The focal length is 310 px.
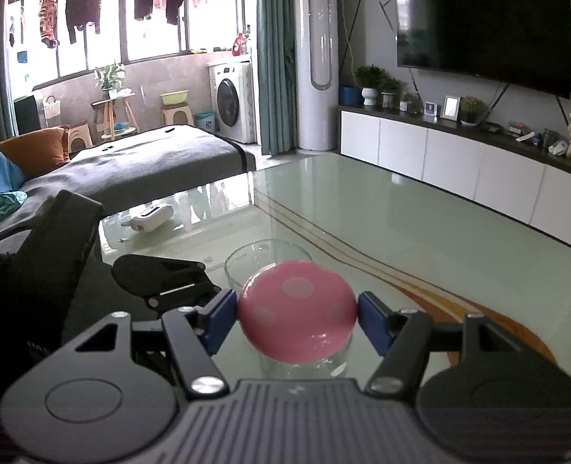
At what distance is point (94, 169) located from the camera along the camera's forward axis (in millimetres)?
1133

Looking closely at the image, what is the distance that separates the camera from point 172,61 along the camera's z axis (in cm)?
337.8

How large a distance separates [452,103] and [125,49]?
363.2cm

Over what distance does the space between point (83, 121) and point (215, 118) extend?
1.79 m

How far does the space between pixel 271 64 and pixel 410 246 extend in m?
2.79

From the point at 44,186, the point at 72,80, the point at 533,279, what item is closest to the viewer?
the point at 533,279

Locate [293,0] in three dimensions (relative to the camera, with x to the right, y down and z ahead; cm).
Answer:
(5.4, -234.1, 244.6)

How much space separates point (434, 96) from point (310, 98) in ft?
3.81

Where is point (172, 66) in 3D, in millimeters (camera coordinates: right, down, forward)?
(-1504, -2166, 3411)

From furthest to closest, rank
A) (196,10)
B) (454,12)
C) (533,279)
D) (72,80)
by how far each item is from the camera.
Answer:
1. (196,10)
2. (72,80)
3. (454,12)
4. (533,279)

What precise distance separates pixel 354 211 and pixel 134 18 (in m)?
3.92

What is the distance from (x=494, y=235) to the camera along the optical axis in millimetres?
491

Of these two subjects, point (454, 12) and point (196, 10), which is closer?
point (454, 12)

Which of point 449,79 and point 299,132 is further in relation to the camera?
point 299,132

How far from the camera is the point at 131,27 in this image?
279.3 cm

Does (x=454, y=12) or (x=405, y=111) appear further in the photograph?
(x=405, y=111)

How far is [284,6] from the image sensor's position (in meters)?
2.48

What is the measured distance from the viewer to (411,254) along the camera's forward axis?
463 mm

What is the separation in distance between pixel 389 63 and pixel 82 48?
3.43 m

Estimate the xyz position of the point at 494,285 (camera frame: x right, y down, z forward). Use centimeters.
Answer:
(31.2, 8.1, 37.5)

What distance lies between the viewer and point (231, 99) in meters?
3.41

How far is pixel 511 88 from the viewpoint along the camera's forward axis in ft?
5.07

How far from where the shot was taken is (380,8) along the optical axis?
2.17 m
